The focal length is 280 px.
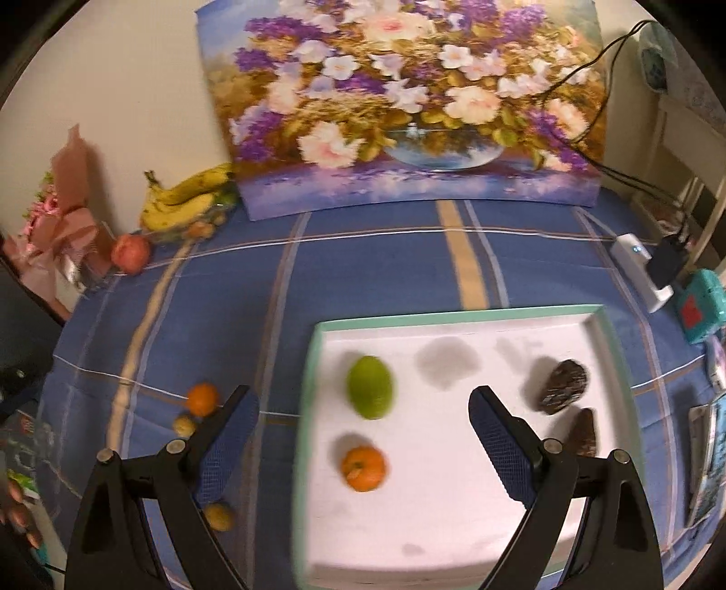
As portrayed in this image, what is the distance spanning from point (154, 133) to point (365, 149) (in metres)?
0.418

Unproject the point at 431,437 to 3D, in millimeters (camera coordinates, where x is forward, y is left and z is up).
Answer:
(203, -56, -101)

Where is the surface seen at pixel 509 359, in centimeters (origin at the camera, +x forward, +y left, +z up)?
(22.8, -13.6, -4.4)

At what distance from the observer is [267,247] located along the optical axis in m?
0.364

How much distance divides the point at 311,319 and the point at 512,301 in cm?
21.0

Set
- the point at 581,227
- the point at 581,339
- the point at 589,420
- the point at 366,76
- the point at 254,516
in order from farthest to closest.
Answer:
the point at 581,227 → the point at 366,76 → the point at 581,339 → the point at 254,516 → the point at 589,420

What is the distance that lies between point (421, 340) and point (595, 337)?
19.4 cm

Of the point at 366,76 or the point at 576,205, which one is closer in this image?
the point at 366,76

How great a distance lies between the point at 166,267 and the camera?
1.287ft

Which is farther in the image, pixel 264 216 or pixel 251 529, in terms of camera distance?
pixel 264 216

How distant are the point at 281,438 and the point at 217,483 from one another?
169 millimetres

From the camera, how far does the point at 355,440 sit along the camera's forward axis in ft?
0.695

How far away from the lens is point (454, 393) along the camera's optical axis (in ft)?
0.724

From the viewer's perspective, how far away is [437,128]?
29.8 cm

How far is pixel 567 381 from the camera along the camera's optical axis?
0.178 meters

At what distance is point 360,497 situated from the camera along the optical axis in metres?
0.184

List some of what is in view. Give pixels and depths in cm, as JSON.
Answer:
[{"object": "green fruit", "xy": [371, 393], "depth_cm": 20.0}, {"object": "white tray", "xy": [454, 318], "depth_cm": 23.7}]

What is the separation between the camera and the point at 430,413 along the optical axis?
0.215 m
